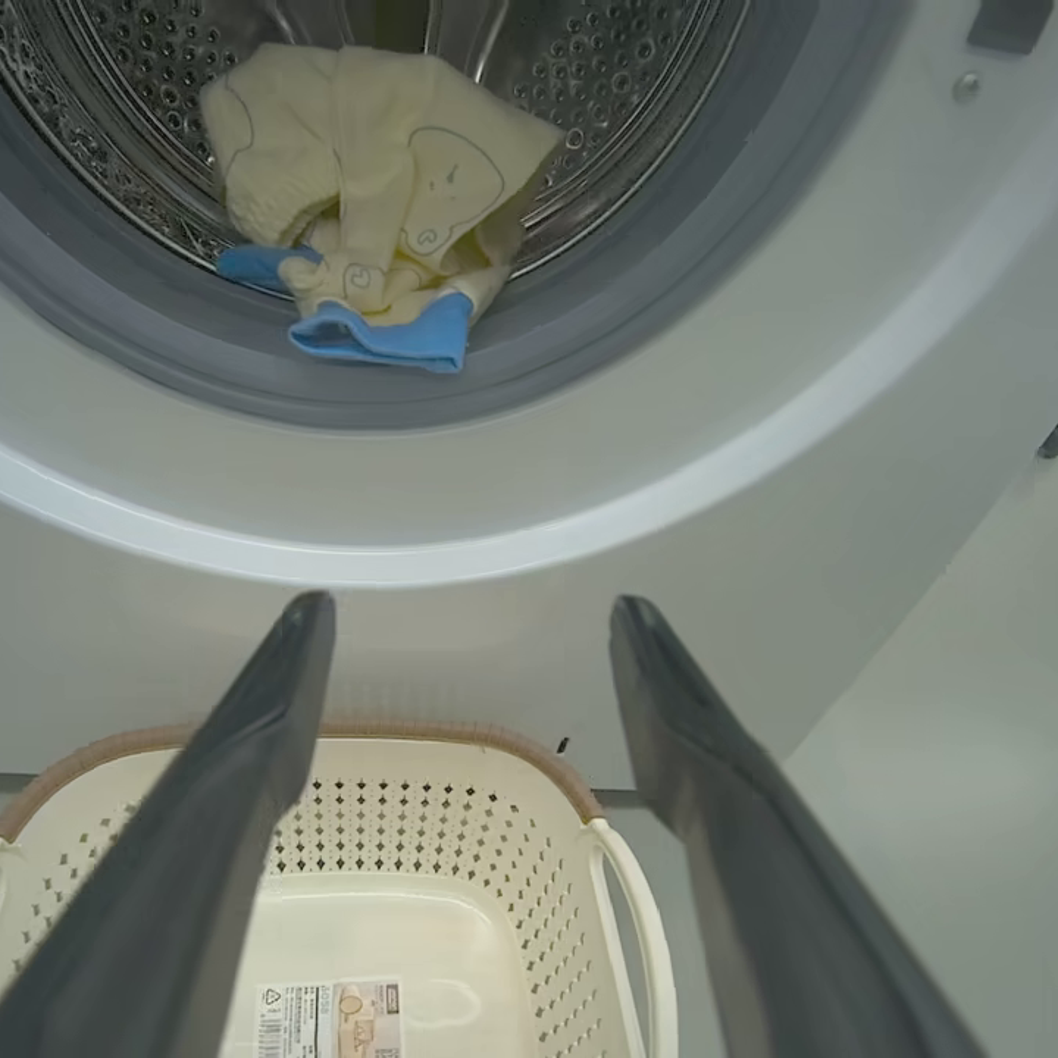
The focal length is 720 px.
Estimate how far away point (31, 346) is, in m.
0.262
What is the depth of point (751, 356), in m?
0.272
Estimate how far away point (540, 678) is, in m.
0.386
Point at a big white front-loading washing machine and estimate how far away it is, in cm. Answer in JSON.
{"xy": [3, 457], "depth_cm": 29.1}
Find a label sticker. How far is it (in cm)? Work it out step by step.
Position in the image: (316, 1019)
Edge pixels: (257, 1019), (400, 1019)
Size in the image = 400 - 257 = 143 px
True size ~ 7.7 cm
Distance = focal length * true size / size in the image = 720 * 7.7 / 143 = 38.8 cm
